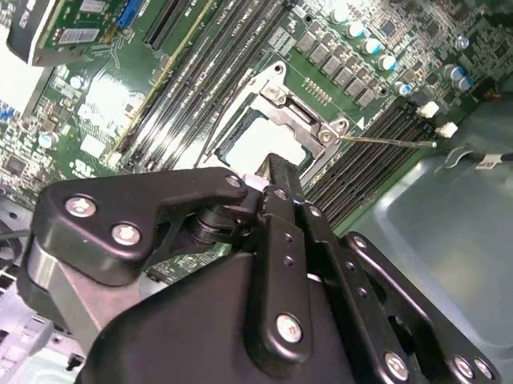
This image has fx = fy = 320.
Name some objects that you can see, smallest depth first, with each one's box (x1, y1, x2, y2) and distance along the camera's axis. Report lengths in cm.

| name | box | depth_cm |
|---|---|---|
| black RAM slot | [143, 0, 189, 50] | 17.6 |
| cylindrical capacitor | [330, 2, 349, 24] | 17.8 |
| cylindrical capacitor | [345, 21, 364, 38] | 18.2 |
| cylindrical capacitor | [361, 38, 382, 54] | 18.6 |
| cylindrical capacitor | [378, 55, 397, 70] | 19.0 |
| cylindrical capacitor | [454, 35, 470, 51] | 19.3 |
| white connector | [417, 101, 440, 118] | 19.4 |
| cylindrical capacitor | [443, 64, 465, 82] | 19.4 |
| cylindrical capacitor | [69, 75, 85, 90] | 19.5 |
| cylindrical capacitor | [452, 76, 474, 91] | 19.6 |
| cylindrical capacitor | [394, 82, 413, 97] | 19.8 |
| green expansion card | [0, 0, 513, 230] | 19.9 |
| white connector | [435, 122, 458, 138] | 20.0 |
| cylindrical capacitor | [38, 132, 59, 149] | 20.4 |
| black RAM slot | [307, 99, 434, 226] | 23.2 |

